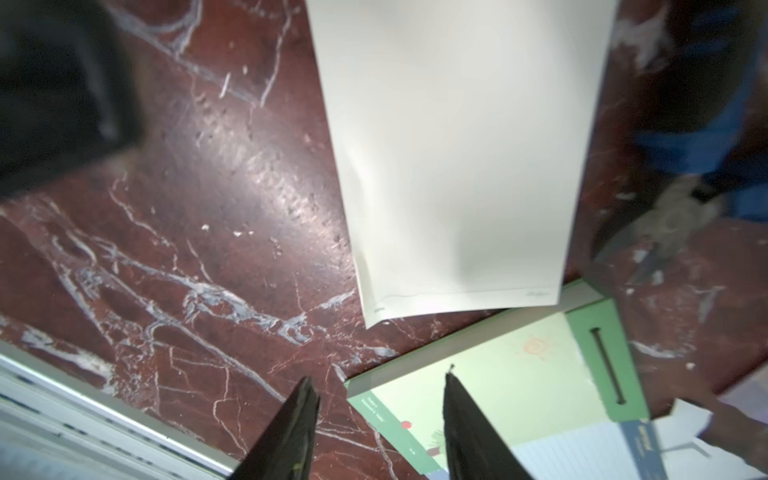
Horizontally, the pale green page is offset from the gripper to the right.
Along the gripper's pointing direction, the pale green page lies ahead of the fingertips by 3.7 cm.
